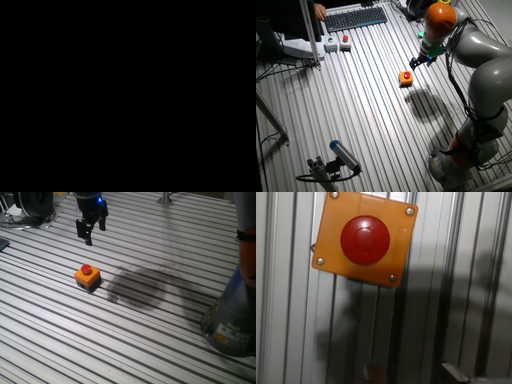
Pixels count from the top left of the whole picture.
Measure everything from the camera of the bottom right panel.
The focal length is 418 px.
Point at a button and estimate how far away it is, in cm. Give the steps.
Location: (364, 239)
Edges: (340, 240), (389, 240)
Size in the image = 389 − 340 = 49 px
True size ≈ 3.9 cm
Depth = focal length × true size ÷ size in the image = 418 × 3.9 ÷ 49 = 33.3 cm
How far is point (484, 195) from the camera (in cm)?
40.3
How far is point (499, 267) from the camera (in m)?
0.41
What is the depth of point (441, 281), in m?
0.42
